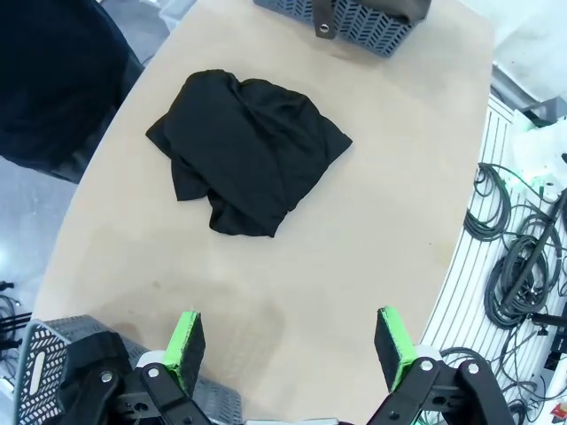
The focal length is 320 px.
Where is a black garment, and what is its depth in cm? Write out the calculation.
Pixel: (249, 143)
Edge pixels: (195, 198), (287, 90)
Size in pixels = sqrt((287 - 195)^2 + (198 - 90)^2) = 142 px
True size: about 19.9 cm
Distance from the camera = focal length * true size / size in pixels = 320 * 19.9 / 142 = 44.8 cm
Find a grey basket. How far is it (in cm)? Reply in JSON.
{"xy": [48, 338], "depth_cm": 33.3}
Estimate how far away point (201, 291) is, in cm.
43.8
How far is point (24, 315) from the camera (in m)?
0.997
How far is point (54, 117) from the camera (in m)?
0.434
